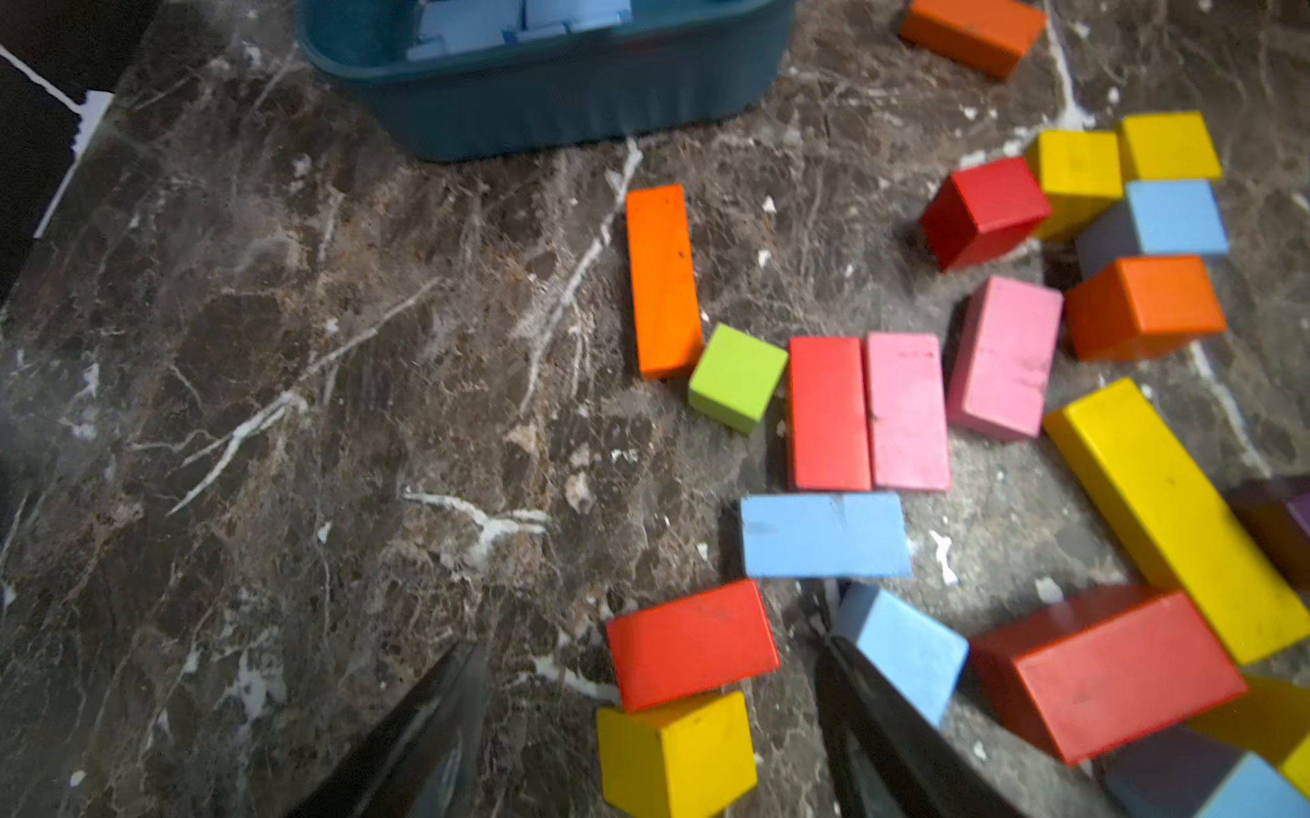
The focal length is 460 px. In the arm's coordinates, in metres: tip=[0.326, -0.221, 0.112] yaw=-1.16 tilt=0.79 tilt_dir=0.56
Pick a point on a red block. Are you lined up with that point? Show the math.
Red block: pixel (688, 645)
Where the gripper would land if it went straight down: (677, 608)
Error right in the image ~ 0.003 m
Error up in the image ~ -0.012 m
Image right, in the arm's axes = (cos(yaw), sin(yaw)) = (cos(-1.16), sin(-1.16)) = (0.399, -0.917)
Image up, in the arm's axes = (-sin(yaw), cos(yaw)) = (0.917, 0.399)
Move = error right * image right + error up * image up = 0.003 * (0.399, -0.917) + (-0.012) * (0.917, 0.399) = (-0.010, -0.008) m
Target = tip + move = (0.326, -0.221) + (-0.010, -0.008) = (0.316, -0.229) m
Distance to move = sqrt((-0.010)**2 + (-0.008)**2) = 0.013 m
Lined up (within 0.02 m)? 0.013 < 0.02, so yes
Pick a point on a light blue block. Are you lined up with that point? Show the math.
Light blue block: pixel (807, 535)
Where the gripper would land if it went straight down: (677, 608)
Error right in the image ~ 0.050 m
Error up in the image ~ 0.024 m
Image right, in the arm's axes = (cos(yaw), sin(yaw)) = (cos(-1.16), sin(-1.16)) = (0.399, -0.917)
Image up, in the arm's axes = (-sin(yaw), cos(yaw)) = (0.917, 0.399)
Move = error right * image right + error up * image up = 0.050 * (0.399, -0.917) + 0.024 * (0.917, 0.399) = (0.042, -0.036) m
Target = tip + move = (0.326, -0.221) + (0.042, -0.036) = (0.368, -0.257) m
Distance to move = sqrt(0.042**2 + (-0.036)**2) = 0.055 m
Lined up (within 0.02 m)? 0.055 >= 0.02, so no
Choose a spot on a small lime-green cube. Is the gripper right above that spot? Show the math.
Small lime-green cube: pixel (739, 370)
Where the gripper would land if it went straight down: (677, 608)
Error right in the image ~ 0.027 m
Error up in the image ~ 0.083 m
Image right, in the arm's axes = (cos(yaw), sin(yaw)) = (cos(-1.16), sin(-1.16)) = (0.399, -0.917)
Image up, in the arm's axes = (-sin(yaw), cos(yaw)) = (0.917, 0.399)
Move = error right * image right + error up * image up = 0.027 * (0.399, -0.917) + 0.083 * (0.917, 0.399) = (0.087, 0.008) m
Target = tip + move = (0.326, -0.221) + (0.087, 0.008) = (0.413, -0.213) m
Distance to move = sqrt(0.087**2 + 0.008**2) = 0.087 m
Lined up (within 0.02 m)? 0.087 >= 0.02, so no
